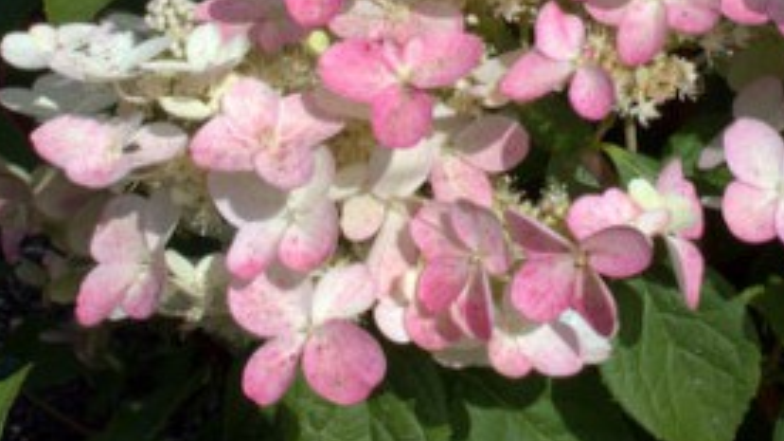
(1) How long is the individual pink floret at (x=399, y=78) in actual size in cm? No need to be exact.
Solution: I make the individual pink floret at (x=399, y=78) about 4 cm.
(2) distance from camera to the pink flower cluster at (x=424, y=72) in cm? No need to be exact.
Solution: Somewhere near 68 cm.
